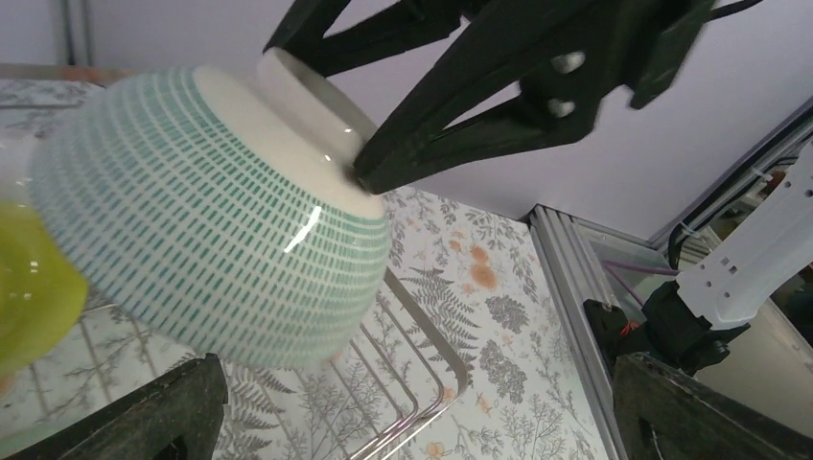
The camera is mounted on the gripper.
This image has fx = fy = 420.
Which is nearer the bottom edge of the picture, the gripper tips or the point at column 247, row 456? the point at column 247, row 456
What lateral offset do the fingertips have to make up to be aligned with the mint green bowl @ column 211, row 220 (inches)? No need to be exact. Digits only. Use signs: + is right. -2
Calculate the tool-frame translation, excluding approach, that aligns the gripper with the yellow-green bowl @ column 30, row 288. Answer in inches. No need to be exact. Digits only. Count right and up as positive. -9, -2
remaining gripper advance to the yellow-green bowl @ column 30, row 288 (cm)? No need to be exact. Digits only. 12
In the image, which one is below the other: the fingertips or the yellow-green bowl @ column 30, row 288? the fingertips
